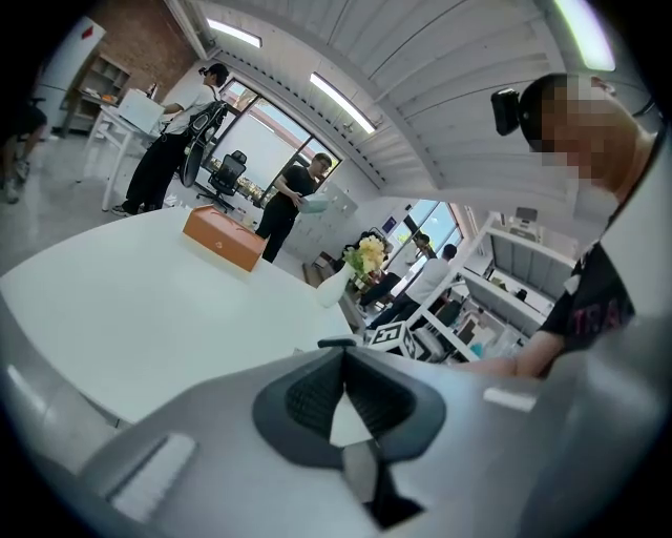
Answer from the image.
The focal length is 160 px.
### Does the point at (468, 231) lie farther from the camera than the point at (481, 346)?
Yes.

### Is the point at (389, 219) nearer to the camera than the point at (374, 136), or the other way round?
The point at (374, 136).

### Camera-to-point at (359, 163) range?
3.33 m.

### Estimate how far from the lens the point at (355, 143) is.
2.93 m.

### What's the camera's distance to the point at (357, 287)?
3.37 m.

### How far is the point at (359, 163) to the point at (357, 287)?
2.88 m.

